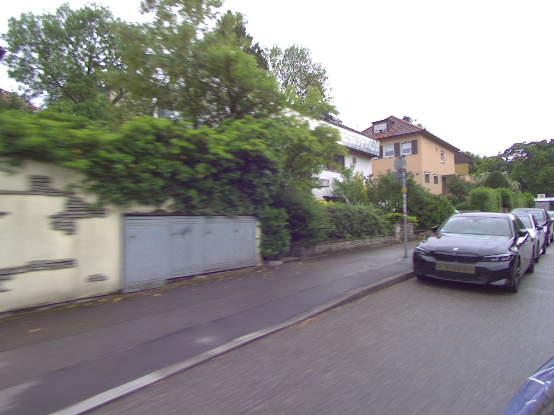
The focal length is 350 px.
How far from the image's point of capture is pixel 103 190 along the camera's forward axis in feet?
18.6

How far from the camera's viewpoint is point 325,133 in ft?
34.5

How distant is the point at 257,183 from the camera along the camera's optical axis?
8.10 meters

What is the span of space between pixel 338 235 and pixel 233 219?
16.6ft

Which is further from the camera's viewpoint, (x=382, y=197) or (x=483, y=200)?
(x=483, y=200)

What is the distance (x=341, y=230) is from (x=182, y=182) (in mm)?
6173

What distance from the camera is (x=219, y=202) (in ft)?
24.8

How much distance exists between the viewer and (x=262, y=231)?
28.7 ft

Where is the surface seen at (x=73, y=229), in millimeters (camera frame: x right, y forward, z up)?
(-3161, 5295, -320)

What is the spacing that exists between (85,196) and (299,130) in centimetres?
590

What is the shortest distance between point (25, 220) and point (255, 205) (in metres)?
4.81

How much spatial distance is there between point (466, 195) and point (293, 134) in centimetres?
3243

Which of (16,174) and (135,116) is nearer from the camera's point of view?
(16,174)

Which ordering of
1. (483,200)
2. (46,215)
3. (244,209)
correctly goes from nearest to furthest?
(46,215) < (244,209) < (483,200)

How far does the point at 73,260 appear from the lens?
5.28 m

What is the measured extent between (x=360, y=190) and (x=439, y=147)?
22.6 meters

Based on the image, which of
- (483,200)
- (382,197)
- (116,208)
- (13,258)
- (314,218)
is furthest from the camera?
(483,200)

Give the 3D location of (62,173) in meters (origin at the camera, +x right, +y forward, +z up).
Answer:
(-3.30, 5.23, 0.50)

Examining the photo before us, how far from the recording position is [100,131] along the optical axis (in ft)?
17.5

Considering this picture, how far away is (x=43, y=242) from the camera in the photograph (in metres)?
5.01

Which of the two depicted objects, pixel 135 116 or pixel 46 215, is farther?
pixel 135 116

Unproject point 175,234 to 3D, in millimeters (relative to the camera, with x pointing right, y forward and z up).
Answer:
(-1977, 6714, -507)

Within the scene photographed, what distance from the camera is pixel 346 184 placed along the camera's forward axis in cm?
2053
